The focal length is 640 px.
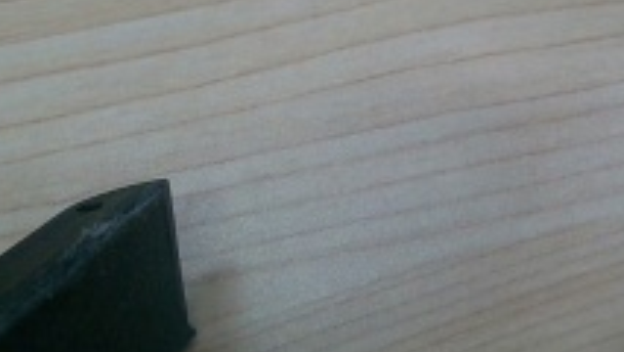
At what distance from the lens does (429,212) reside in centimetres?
10.0

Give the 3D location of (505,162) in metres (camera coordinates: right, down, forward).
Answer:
(0.032, -0.002, 0.101)

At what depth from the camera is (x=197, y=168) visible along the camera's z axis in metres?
0.110

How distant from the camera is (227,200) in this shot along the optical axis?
4.17 inches

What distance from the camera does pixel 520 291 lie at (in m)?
0.092

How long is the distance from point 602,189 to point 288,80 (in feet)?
0.186

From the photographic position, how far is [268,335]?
9.5cm

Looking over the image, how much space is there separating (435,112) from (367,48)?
0.060ft

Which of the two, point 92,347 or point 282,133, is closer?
point 92,347

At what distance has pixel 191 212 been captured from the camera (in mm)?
106

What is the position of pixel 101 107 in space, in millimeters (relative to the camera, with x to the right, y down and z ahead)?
(-35, -12, 118)

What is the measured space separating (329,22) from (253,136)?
0.027 meters

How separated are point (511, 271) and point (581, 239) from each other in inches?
0.49

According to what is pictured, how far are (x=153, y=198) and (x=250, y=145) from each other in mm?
29

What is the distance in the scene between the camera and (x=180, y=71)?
119 millimetres

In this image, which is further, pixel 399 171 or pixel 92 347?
pixel 399 171

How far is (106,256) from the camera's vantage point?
0.074 meters

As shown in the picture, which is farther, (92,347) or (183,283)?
(183,283)

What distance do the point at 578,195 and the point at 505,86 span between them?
23 mm

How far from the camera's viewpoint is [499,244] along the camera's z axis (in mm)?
95

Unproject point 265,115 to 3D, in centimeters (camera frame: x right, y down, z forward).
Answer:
(-0.7, -1.0, 11.2)
